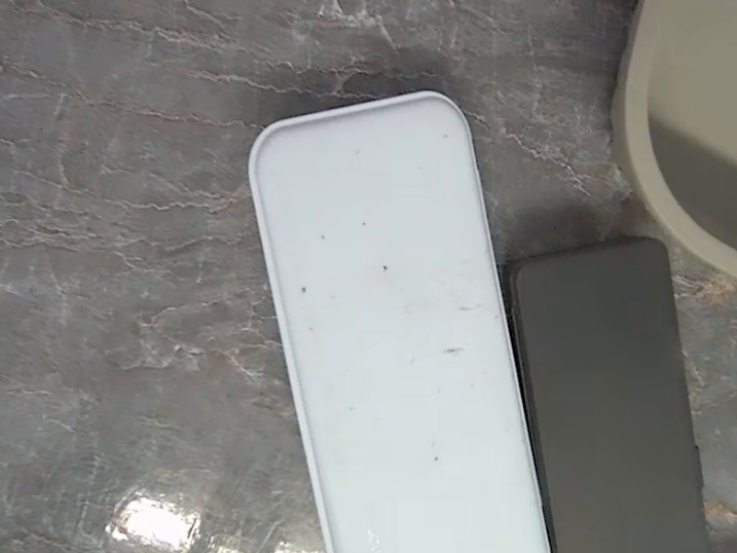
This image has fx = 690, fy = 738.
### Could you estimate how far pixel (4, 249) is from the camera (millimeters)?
306 mm

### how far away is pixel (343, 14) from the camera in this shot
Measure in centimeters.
29.9 cm

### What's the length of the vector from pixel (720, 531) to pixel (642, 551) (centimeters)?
5.8 cm

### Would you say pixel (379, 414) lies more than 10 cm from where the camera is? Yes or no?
yes

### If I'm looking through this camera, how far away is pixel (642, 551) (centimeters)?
30.0 cm

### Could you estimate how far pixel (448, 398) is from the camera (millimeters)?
285 mm

